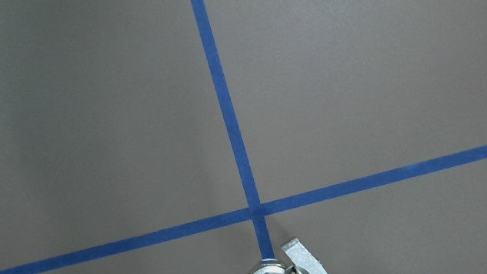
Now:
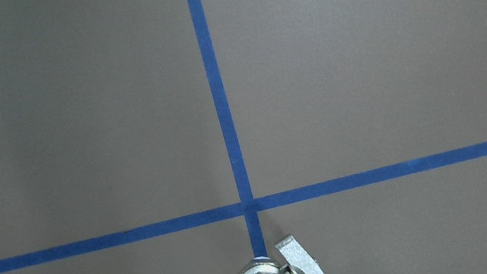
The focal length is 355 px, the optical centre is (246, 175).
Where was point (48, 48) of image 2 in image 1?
[65, 64]
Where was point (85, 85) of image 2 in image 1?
[100, 98]
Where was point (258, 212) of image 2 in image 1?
[265, 217]
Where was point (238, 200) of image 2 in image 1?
[246, 205]
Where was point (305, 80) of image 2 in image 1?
[307, 90]
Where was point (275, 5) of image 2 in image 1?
[278, 19]
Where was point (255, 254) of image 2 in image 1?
[262, 256]
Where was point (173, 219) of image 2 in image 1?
[185, 224]
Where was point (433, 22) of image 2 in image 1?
[429, 33]
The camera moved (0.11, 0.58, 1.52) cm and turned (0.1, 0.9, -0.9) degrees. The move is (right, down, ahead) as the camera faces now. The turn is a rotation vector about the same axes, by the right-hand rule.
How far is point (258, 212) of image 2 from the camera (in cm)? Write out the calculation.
In image 1: (265, 217)
Lens distortion: small
Corrected for the turn = (265, 217) rotated by (-0.1, -0.9, 0.9) degrees = (259, 218)
Parallax in y = 218 - 212 = 6 px, too small to triangulate
Depth by eye ≈ 26.9 cm
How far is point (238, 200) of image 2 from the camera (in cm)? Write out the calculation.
In image 1: (246, 205)
Lens distortion: small
Corrected for the turn = (246, 205) rotated by (-0.1, -0.9, 0.9) degrees = (240, 206)
Parallax in y = 206 - 200 = 6 px, too small to triangulate
Depth by eye ≈ 27.0 cm
